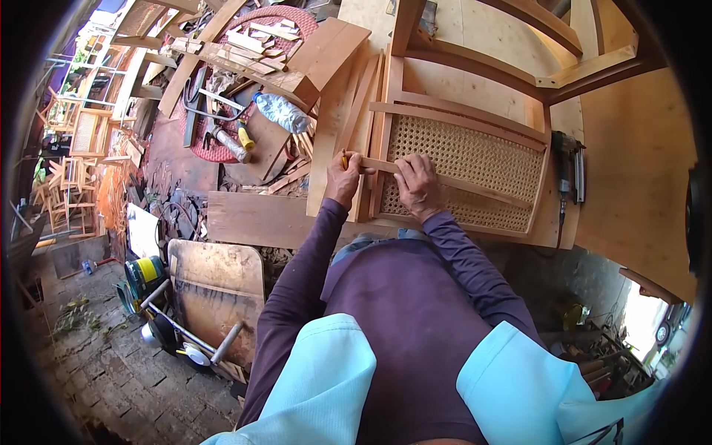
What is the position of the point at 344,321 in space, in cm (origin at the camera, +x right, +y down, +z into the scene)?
(-1.0, 8.1, 17.2)

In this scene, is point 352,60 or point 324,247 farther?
point 352,60

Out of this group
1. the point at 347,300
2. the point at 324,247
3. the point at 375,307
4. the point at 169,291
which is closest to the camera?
the point at 375,307

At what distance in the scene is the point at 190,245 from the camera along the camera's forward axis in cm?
122.0

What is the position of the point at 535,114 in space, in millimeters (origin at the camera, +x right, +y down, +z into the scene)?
(520, -310, 453)

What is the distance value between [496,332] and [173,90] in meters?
1.160

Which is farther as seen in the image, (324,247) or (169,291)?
(169,291)

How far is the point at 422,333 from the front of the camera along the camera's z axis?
0.801 feet

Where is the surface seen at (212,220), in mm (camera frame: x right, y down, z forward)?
(-863, -6, 1170)

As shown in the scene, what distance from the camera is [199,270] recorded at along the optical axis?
122.3cm

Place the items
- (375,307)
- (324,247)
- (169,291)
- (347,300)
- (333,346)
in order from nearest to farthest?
1. (333,346)
2. (375,307)
3. (347,300)
4. (324,247)
5. (169,291)

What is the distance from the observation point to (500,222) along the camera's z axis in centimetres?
53.8

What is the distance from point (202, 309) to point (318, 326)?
1.585 m

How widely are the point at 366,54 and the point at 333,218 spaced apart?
0.465m

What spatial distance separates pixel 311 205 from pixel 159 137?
5.944 ft

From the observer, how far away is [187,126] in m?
0.576

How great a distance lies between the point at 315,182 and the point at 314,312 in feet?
1.095

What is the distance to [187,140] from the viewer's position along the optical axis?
1.895 feet

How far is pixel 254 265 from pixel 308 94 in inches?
39.69

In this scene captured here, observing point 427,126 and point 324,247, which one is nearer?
point 324,247

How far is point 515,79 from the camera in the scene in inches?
15.45

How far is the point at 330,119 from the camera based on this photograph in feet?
1.782

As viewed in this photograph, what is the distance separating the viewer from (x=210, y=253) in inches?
47.35
